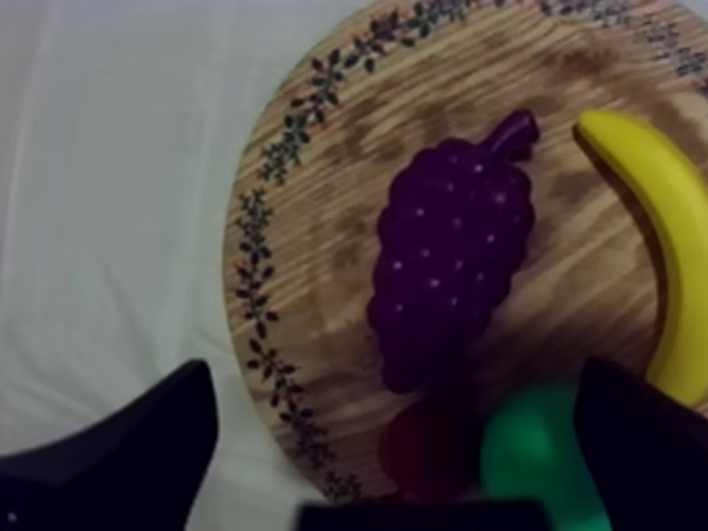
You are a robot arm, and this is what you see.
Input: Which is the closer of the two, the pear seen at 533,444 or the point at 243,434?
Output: Of the pear seen at 533,444 and the point at 243,434, the one in front from the camera's view is the pear seen at 533,444.
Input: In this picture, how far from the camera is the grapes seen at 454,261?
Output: From where the picture was taken, the grapes seen at 454,261 is about 8.9 inches away.
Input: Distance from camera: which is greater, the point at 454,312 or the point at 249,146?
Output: For the point at 454,312 versus the point at 249,146, the deeper object is the point at 249,146.
